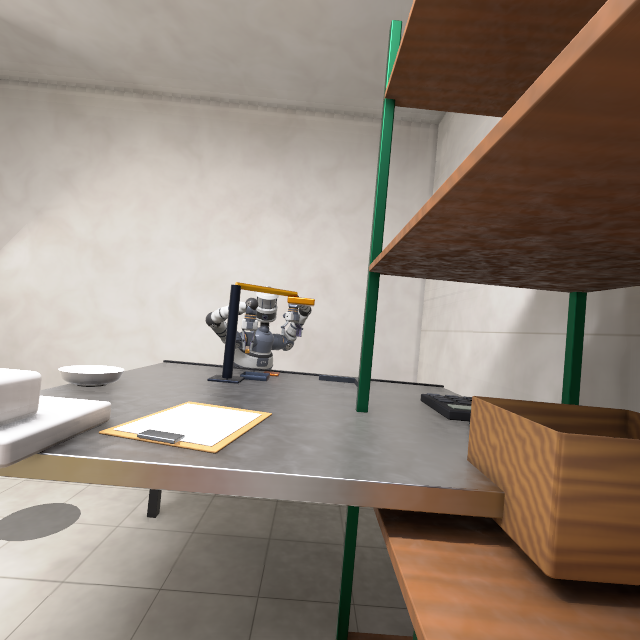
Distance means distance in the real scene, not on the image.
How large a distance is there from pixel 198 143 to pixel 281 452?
141.77 inches

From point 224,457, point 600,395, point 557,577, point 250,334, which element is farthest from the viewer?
point 250,334

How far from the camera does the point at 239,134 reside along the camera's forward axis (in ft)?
11.519

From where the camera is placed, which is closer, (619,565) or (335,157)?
(619,565)

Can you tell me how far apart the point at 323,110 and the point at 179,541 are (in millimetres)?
3719

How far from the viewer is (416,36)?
97.8 centimetres

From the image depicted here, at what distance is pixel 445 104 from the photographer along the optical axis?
4.096 ft

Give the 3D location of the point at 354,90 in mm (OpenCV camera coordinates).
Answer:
(312, -2074, 3173)

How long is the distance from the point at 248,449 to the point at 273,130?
353.0 centimetres

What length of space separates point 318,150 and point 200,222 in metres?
1.382

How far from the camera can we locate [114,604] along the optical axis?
1.346 m

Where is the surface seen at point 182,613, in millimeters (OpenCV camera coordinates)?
(-522, 1115, 1334)

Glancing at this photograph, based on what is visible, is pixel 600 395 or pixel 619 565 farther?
pixel 600 395

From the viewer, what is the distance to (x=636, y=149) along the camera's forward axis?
36.6cm

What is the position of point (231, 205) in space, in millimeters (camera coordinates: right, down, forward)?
(-880, -1139, 3492)

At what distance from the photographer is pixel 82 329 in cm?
343.1

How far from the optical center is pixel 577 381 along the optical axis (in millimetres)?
1234

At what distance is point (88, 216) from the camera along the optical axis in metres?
3.460

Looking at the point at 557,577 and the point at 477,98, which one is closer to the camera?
the point at 557,577

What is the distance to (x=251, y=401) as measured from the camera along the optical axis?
1227mm

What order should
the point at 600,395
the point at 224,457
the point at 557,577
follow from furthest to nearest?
the point at 600,395 > the point at 224,457 > the point at 557,577

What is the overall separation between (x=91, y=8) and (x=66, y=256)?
2.043 metres

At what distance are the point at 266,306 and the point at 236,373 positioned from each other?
0.570m
